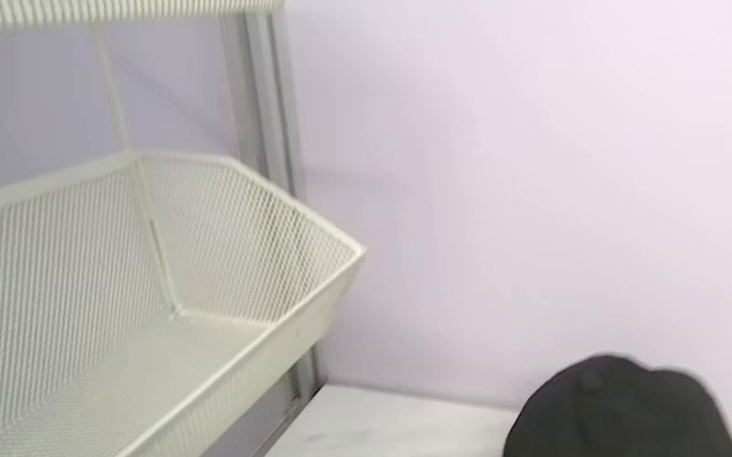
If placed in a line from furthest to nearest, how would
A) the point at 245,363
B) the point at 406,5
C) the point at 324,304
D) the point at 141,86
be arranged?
1. the point at 406,5
2. the point at 141,86
3. the point at 324,304
4. the point at 245,363

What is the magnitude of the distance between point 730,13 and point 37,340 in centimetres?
43.9

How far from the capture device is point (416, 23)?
492mm

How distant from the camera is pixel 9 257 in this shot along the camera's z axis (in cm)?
32.7

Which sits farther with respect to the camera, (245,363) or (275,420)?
(275,420)

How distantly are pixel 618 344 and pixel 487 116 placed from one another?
0.675ft

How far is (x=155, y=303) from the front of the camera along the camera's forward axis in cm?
40.3

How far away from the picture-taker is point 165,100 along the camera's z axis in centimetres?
45.8

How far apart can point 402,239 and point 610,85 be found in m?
0.21

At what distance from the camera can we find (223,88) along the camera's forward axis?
51.3 cm

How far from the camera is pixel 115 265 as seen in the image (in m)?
0.37

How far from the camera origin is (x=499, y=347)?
0.54 meters

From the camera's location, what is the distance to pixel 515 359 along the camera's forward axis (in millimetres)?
532

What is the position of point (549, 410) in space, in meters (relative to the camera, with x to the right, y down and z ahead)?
(0.113, 0.106, 0.361)

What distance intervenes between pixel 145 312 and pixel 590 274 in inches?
12.46

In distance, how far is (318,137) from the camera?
554 mm

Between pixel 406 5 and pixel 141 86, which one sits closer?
pixel 141 86

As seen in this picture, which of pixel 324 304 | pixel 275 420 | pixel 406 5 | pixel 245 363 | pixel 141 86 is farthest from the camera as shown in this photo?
pixel 275 420

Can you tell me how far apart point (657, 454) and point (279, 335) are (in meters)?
0.20

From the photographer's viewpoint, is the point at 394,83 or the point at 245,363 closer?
the point at 245,363

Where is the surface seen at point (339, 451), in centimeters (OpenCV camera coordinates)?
(-2.0, 16.9, 49.7)

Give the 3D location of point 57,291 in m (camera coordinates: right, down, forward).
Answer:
(-0.142, 0.033, 0.345)

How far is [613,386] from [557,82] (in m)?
0.22
